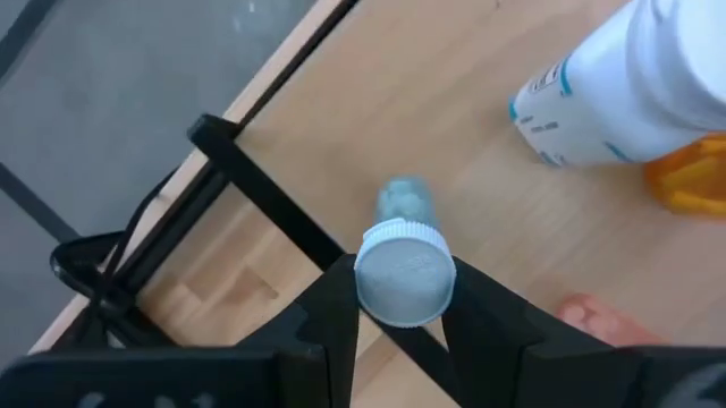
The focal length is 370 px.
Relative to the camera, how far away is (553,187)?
153 millimetres

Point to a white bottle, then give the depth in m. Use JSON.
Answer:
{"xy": [635, 78], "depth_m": 0.077}

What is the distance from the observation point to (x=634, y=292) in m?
0.155

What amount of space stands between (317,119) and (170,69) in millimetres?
1192

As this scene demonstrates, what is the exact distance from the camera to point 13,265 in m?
1.250

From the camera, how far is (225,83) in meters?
1.116

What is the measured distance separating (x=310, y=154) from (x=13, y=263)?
162.7 cm

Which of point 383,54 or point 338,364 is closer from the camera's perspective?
point 338,364

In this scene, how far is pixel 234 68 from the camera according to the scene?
110.9cm

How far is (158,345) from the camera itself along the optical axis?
326mm

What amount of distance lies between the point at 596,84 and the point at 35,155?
160.3cm

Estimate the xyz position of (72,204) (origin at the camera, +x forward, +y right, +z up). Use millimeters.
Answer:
(1206, -977, 9)

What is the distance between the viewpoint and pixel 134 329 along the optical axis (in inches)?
12.55

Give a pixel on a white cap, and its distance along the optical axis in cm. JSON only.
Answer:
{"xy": [404, 272], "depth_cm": 9.0}

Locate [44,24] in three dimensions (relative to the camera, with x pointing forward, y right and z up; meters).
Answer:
(1.147, -1.012, 0.576)

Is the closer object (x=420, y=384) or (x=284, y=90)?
(x=284, y=90)

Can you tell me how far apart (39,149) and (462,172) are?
1.535 meters

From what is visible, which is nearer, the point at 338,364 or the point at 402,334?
the point at 338,364

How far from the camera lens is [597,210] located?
0.152 metres
